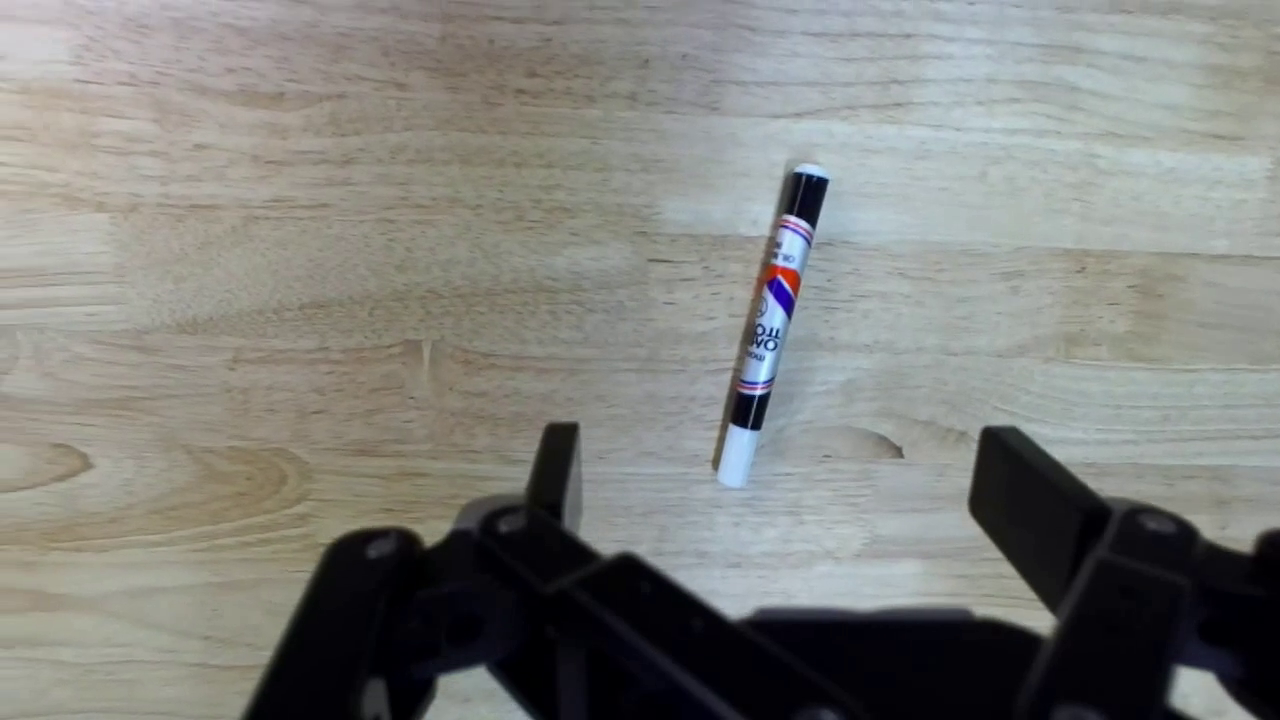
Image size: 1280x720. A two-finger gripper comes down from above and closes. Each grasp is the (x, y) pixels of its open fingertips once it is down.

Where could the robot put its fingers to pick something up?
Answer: [[726, 320], [804, 338]]

